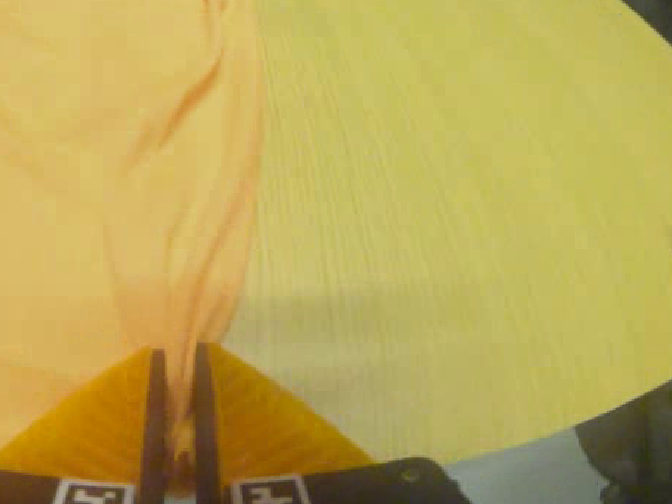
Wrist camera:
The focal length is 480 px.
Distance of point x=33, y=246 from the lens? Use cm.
15.7
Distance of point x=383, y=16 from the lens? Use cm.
28.5
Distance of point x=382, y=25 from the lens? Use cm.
27.8
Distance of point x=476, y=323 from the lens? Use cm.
18.1
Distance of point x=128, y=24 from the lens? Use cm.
23.6
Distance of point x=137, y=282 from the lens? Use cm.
16.1
